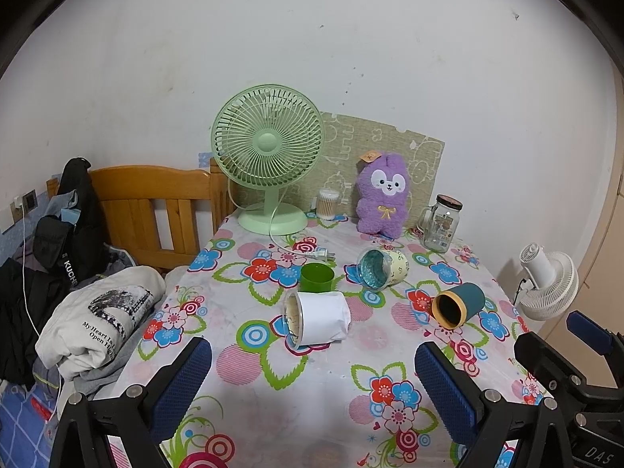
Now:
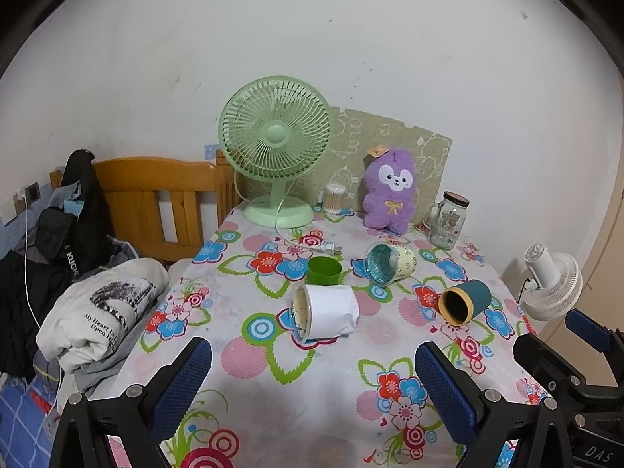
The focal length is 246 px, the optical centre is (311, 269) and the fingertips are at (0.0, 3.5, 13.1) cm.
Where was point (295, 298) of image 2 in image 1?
[287, 305]
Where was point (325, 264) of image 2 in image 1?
[317, 270]
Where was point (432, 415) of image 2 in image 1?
[426, 418]
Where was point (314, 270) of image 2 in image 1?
[307, 277]
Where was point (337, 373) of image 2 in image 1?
[329, 379]
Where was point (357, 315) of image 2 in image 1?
[348, 321]
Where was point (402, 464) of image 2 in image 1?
[395, 467]
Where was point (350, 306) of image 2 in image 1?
[342, 312]
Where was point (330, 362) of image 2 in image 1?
[323, 367]
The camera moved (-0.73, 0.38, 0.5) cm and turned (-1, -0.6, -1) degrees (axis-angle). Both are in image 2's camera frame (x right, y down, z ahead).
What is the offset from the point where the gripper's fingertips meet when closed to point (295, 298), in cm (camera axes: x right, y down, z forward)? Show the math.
Match in image 1: (287, 305)
Lens distortion: small
Without the rotation = (287, 305) rotated by (1, 0.6, 1) degrees = (289, 300)
Disparity in x = 289 - 295 = -6 px, too small to triangulate
Estimated depth ~ 32.1 cm
Right of the camera = (x - centre x) * depth / focal length = (295 - 311) * 32.1 / 246 = -2.1 cm
Down from the camera = (y - centre y) * depth / focal length = (298 - 269) * 32.1 / 246 = 3.8 cm
Offset = (right, down, depth) - fingertips = (-2.1, 3.8, 32.1) - (0.0, 3.5, 13.1) = (-2.1, 0.3, 19.0) cm
Is that point where the fingertips would close? no
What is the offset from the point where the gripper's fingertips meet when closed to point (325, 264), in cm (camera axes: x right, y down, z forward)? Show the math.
Match in image 1: (317, 270)
Lens distortion: small
Without the rotation = (317, 270) rotated by (1, 0.6, 1) degrees = (320, 266)
Disparity in x = 320 - 325 = -5 px, too small to triangulate
Estimated depth ~ 38.6 cm
Right of the camera = (x - centre x) * depth / focal length = (325 - 311) * 38.6 / 246 = 2.2 cm
Down from the camera = (y - centre y) * depth / focal length = (264 - 269) * 38.6 / 246 = -0.8 cm
Offset = (right, down, depth) - fingertips = (2.2, -0.8, 38.6) - (0.0, 3.5, 13.1) = (2.2, -4.3, 25.5) cm
Is that point where the fingertips would close? no
